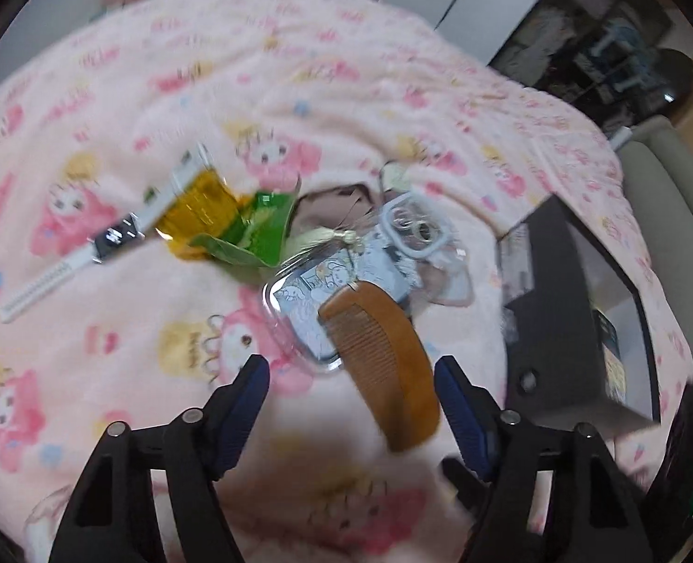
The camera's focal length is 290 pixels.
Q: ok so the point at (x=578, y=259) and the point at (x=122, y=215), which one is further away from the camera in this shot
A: The point at (x=578, y=259).
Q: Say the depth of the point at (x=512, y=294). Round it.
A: 27 cm.
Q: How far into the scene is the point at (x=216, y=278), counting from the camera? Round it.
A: 18 cm.
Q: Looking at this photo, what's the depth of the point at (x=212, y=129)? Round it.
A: 22 cm.
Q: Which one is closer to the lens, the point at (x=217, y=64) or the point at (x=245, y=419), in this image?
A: The point at (x=245, y=419).
